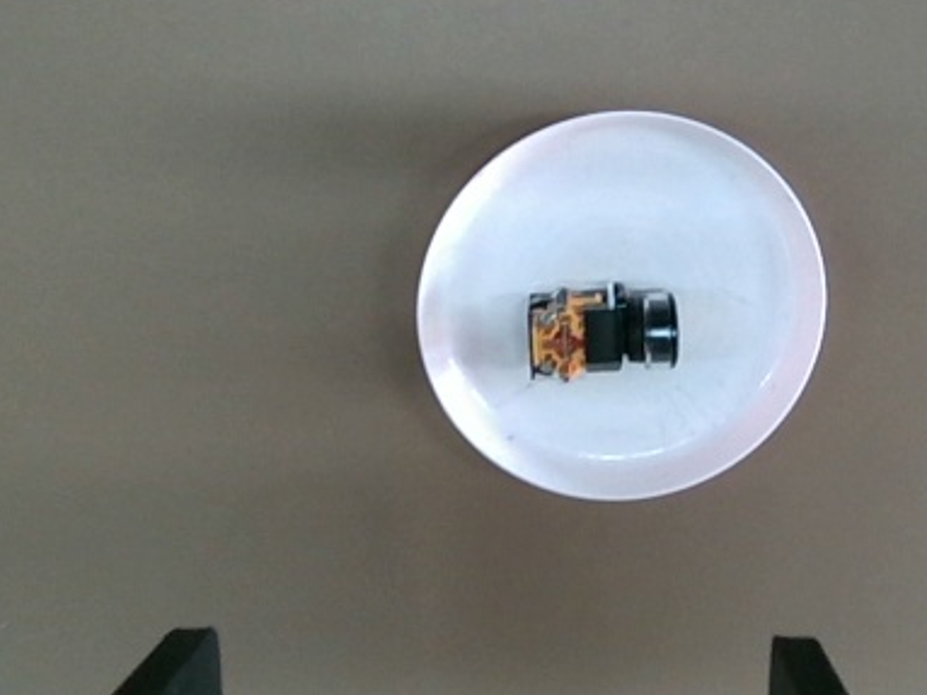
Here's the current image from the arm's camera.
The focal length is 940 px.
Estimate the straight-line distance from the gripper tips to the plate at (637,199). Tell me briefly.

The plate at (637,199) is located 28.4 cm from the end effector's fingertips.

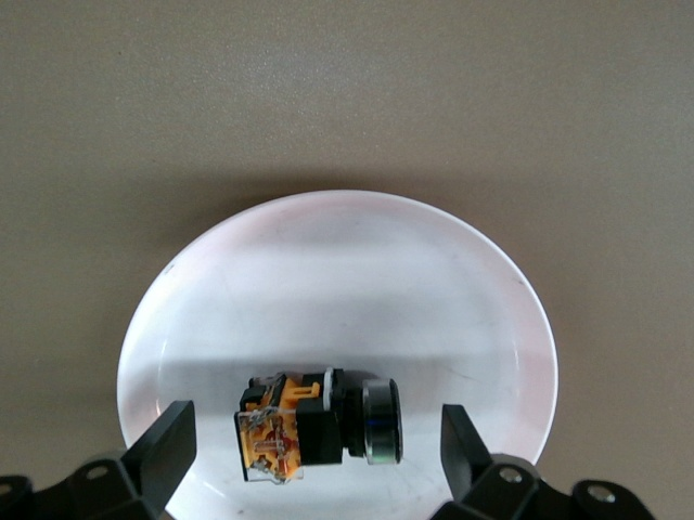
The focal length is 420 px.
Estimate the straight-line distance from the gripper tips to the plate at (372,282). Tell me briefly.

The plate at (372,282) is located 5.7 cm from the end effector's fingertips.

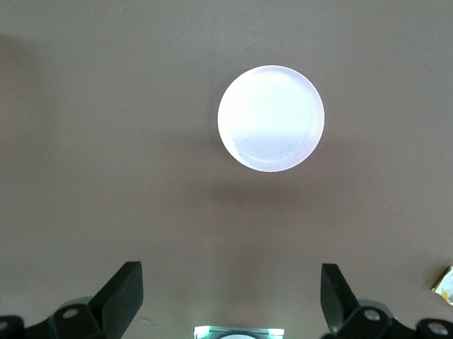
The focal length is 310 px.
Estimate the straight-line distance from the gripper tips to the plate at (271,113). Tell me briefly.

The plate at (271,113) is located 40.6 cm from the end effector's fingertips.

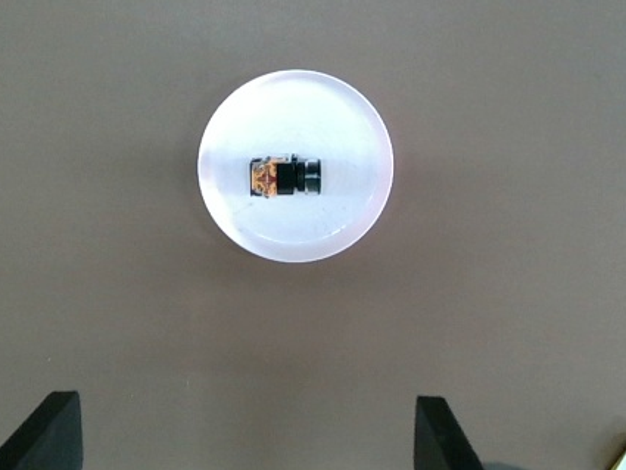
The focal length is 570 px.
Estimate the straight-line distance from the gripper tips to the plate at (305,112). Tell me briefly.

The plate at (305,112) is located 40.7 cm from the end effector's fingertips.

